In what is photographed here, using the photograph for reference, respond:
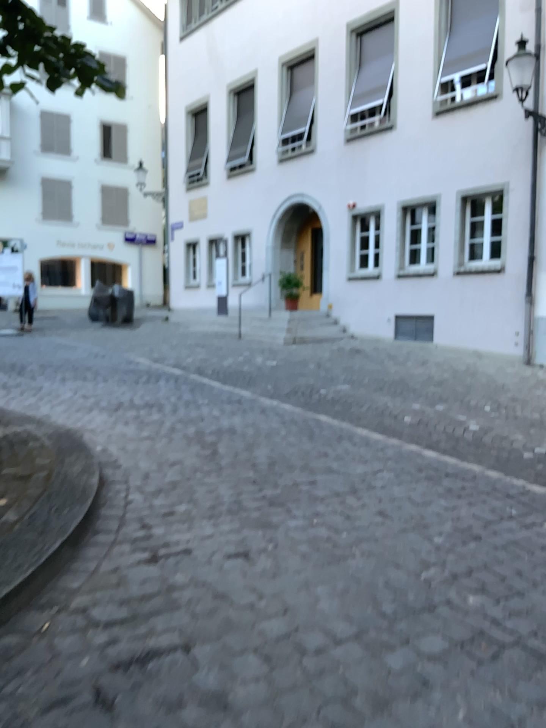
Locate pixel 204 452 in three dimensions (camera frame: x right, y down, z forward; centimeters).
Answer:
(-53, 75, 478)

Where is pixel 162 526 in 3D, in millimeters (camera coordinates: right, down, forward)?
(-584, 905, 3250)

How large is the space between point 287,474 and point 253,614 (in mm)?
1987

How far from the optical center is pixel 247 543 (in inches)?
123

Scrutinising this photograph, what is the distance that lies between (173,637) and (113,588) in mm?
431

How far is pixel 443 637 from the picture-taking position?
2.40 meters

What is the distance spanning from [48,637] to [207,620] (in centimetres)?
57

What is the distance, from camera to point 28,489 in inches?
134

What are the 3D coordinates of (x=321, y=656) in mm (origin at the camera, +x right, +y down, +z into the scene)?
(176, 1071, 2172)

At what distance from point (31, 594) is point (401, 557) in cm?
176

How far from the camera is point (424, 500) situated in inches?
162

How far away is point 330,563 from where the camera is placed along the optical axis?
117 inches

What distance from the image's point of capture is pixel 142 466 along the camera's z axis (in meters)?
4.26

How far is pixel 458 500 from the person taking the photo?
4.19 m

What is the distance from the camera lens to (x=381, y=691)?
6.61 ft

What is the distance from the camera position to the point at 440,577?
2.93 meters
